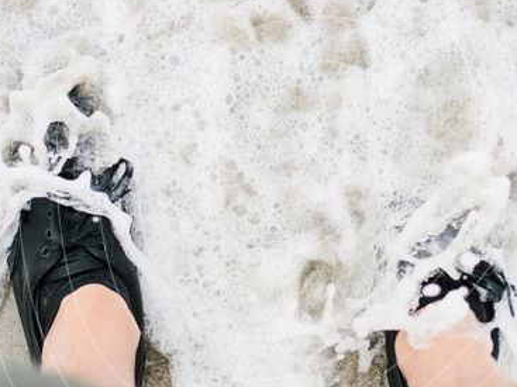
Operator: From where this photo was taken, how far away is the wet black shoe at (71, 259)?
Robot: Around 37 in
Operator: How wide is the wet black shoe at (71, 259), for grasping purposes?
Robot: Around 4 in
